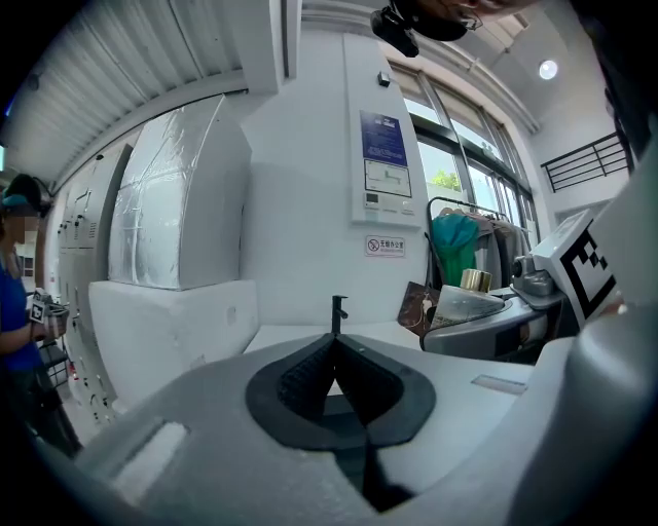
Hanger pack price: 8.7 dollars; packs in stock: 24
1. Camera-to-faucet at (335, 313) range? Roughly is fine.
Depth: 65 centimetres.
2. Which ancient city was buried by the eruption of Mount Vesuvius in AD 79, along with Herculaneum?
Pompeii was buried by that eruption.
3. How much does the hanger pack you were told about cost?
8.7 dollars
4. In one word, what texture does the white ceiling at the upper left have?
Ridged
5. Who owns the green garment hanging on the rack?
I can't tell who owns the green garment from the photo.
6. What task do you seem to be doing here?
You seem to be moving your gripper toward the black tap-like fixture on the white surface.
